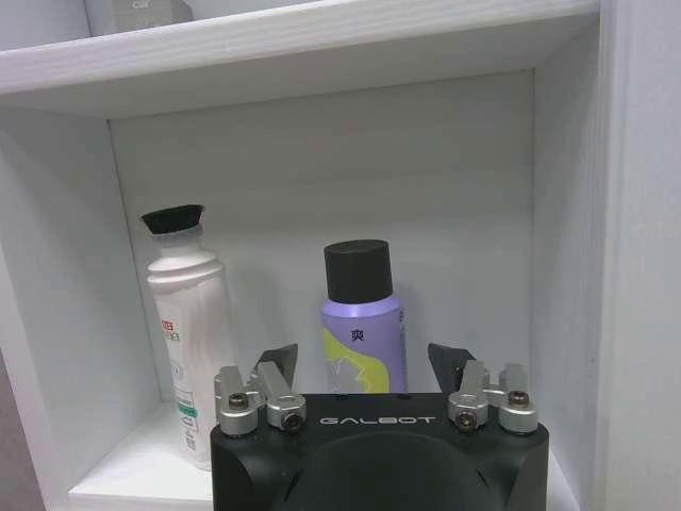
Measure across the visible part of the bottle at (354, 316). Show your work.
Physical size ~ 4.0 cm
Opposite edges: (323, 318), (403, 315)
Size in pixels = sqrt((403 - 323)**2 + (318 - 315)**2) = 80 px
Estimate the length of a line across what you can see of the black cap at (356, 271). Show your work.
Physical size ~ 3.1 cm
Opposite edges: (327, 274), (390, 268)
Size in pixels = sqrt((390 - 327)**2 + (274 - 268)**2) = 63 px
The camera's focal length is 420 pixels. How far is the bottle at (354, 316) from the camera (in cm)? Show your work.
Distance = focal length * physical size / size in pixels = 420 * 4.0 / 80 = 21.0 cm
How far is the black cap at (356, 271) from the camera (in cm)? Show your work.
Distance = focal length * physical size / size in pixels = 420 * 3.1 / 63 = 20.7 cm
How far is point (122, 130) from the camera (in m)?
0.268
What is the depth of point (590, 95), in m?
0.153
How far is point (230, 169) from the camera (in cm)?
26.3
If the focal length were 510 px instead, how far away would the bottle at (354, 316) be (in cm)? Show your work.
Distance = focal length * physical size / size in pixels = 510 * 4.0 / 80 = 25.5 cm
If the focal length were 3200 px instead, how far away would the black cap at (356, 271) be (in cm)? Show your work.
Distance = focal length * physical size / size in pixels = 3200 * 3.1 / 63 = 157.5 cm
